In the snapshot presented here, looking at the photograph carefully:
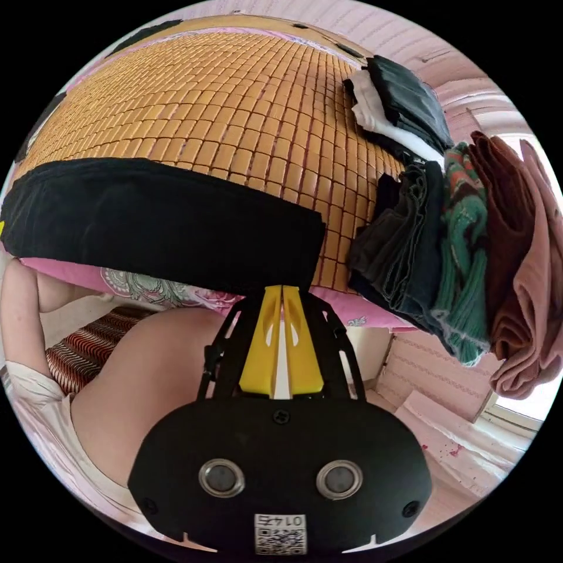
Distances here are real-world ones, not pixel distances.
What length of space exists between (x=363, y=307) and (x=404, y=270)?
11.1cm

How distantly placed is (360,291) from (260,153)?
0.824 feet

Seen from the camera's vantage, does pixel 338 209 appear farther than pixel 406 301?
Yes

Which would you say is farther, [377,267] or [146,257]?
[377,267]

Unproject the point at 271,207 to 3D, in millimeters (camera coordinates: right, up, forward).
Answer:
(-15, 99, 192)

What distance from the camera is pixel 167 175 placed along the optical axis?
0.471 ft

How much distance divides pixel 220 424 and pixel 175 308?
0.720 feet

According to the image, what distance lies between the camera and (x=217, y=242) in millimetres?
182

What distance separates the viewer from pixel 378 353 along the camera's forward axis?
112.8cm

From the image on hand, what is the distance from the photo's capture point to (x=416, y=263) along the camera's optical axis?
0.153 metres

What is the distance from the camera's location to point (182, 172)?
0.150 meters

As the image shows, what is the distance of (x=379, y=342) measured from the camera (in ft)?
3.633

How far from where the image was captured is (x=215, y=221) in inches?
6.93

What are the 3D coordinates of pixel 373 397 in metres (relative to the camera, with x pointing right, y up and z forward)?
(0.788, -0.956, 1.109)

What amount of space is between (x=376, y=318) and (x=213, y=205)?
0.353 metres

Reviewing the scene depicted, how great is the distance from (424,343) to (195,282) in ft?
4.361

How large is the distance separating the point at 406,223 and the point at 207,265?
26.6 cm

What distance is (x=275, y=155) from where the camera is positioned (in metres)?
0.192

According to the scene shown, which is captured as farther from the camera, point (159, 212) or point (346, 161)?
point (346, 161)

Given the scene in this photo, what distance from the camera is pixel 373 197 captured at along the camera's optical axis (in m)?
0.249

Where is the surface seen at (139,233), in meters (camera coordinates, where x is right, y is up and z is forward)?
(-0.174, 0.066, 0.149)
